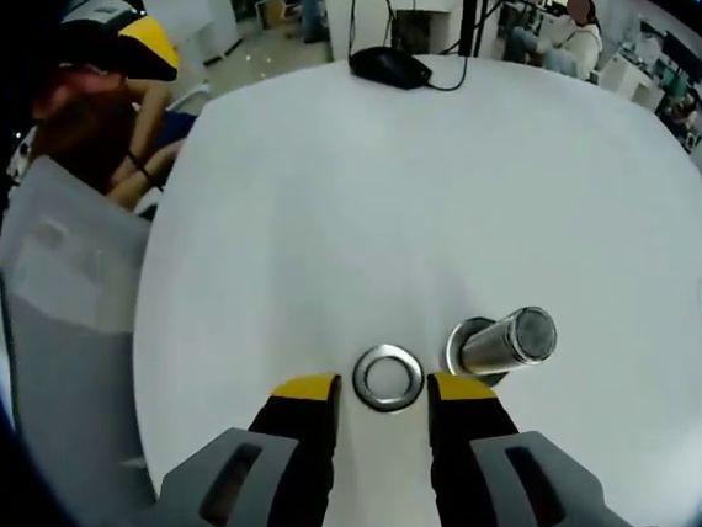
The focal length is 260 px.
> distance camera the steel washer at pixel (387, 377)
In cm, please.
Approx. 12.2 centimetres.
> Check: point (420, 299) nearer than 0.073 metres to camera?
No.
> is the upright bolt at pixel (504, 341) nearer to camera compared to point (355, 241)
Yes.
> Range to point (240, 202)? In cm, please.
Approx. 18.8 centimetres.
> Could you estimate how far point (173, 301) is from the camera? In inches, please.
Approx. 6.2 inches.
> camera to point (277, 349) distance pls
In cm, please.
Approx. 13.6 centimetres.
